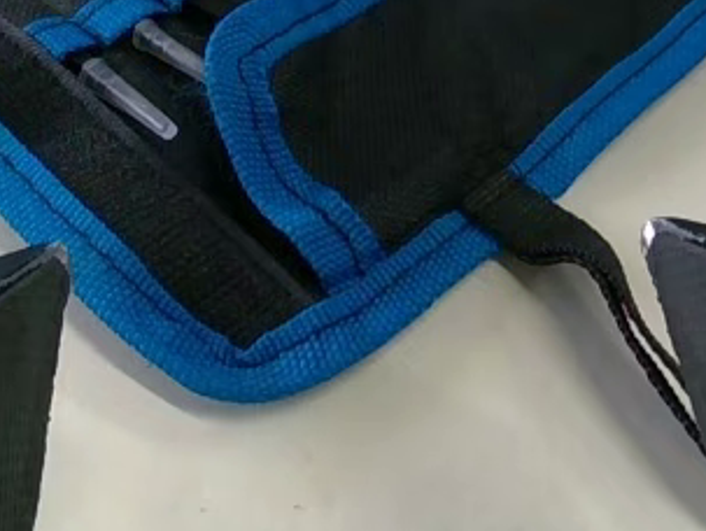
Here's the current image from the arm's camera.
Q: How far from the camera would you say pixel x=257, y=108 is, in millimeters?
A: Roughly 166 mm from the viewpoint.
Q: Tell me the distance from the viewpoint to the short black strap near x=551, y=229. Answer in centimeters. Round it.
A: Close to 16 cm.
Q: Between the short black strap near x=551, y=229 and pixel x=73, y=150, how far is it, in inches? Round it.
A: I get 3 in.
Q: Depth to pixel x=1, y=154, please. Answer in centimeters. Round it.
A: It's roughly 16 cm from the lens.
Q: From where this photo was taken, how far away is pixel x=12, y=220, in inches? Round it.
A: 6 in or so.
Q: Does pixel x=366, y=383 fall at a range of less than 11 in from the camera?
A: yes
